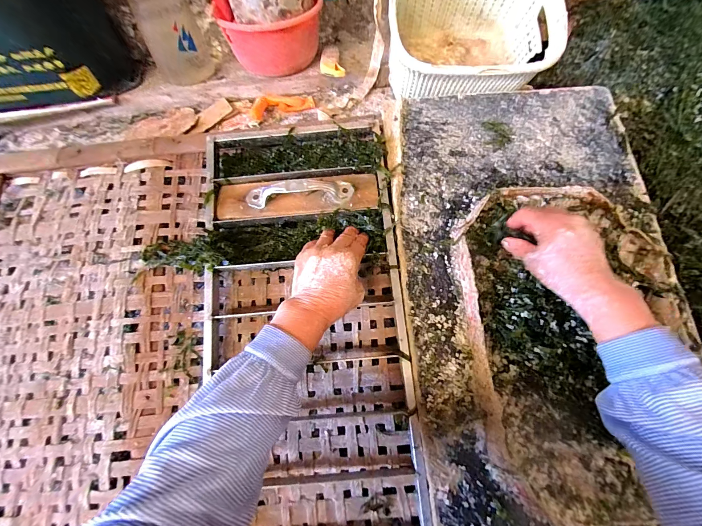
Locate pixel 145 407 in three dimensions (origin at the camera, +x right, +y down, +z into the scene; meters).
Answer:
(-0.246, 0.173, 0.361)

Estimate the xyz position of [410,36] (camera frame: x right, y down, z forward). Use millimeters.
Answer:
(105, -402, 534)

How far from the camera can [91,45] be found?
1.658 ft

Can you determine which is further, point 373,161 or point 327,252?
point 373,161

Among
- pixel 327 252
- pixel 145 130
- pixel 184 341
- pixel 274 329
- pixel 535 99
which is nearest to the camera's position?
pixel 274 329

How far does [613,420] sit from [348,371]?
0.259 m

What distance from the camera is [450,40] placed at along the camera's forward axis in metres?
0.546

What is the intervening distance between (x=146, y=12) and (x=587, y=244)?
67.5 cm

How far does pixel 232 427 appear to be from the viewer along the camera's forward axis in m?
0.234

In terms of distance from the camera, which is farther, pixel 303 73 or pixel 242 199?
pixel 303 73

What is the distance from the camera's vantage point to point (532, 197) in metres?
0.403

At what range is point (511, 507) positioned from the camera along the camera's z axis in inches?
12.45

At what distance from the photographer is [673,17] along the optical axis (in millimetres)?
506

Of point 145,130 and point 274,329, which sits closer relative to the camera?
point 274,329

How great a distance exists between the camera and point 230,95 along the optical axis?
1.802 ft

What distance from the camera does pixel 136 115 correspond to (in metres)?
0.558

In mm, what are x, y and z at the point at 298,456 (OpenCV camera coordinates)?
(-63, 233, 362)

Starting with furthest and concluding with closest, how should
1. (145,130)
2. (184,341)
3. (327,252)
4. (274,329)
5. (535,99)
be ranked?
(145,130) > (535,99) > (184,341) > (327,252) > (274,329)

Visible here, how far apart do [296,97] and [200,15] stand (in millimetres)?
253

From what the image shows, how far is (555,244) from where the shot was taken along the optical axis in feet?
0.996

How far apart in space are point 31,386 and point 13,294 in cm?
13.8

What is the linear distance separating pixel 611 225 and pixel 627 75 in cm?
33.7

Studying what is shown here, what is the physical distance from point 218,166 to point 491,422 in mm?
477
